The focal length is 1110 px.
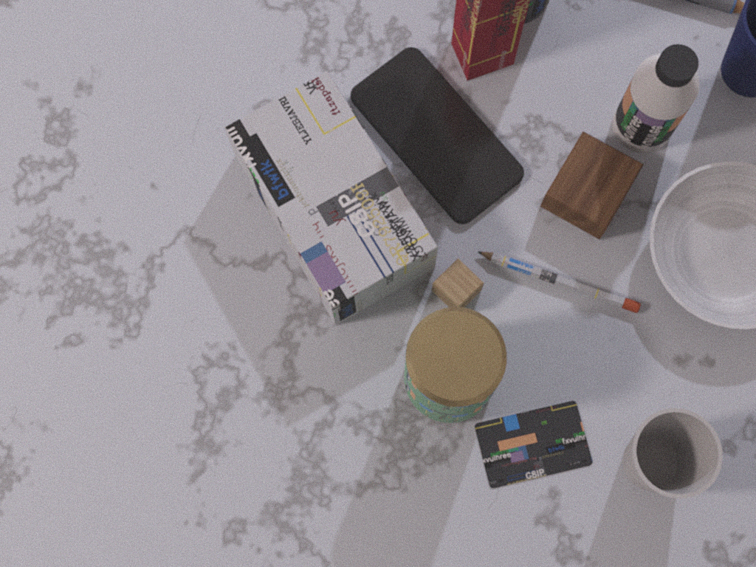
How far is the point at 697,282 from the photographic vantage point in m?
0.923

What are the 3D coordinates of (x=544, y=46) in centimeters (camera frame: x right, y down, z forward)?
(14.7, -21.0, 98.0)

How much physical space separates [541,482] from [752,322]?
213 mm

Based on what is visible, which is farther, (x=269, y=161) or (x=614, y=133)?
(x=614, y=133)

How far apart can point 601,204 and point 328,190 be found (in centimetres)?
22.5

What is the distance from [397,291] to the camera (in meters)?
0.928

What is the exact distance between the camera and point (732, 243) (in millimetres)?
931

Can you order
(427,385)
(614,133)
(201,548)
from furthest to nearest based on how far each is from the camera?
(614,133), (201,548), (427,385)

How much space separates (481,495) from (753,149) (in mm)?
380

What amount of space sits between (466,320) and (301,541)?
0.230 meters

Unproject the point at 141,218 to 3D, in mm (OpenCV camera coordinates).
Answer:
(-203, -56, 947)

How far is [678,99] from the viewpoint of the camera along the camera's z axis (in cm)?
85.9

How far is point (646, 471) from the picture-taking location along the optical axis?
2.909ft

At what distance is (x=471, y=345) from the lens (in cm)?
80.5

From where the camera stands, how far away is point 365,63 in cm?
97.8

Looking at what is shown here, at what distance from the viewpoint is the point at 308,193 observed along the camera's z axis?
2.888 ft

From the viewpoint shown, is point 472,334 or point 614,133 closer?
point 472,334
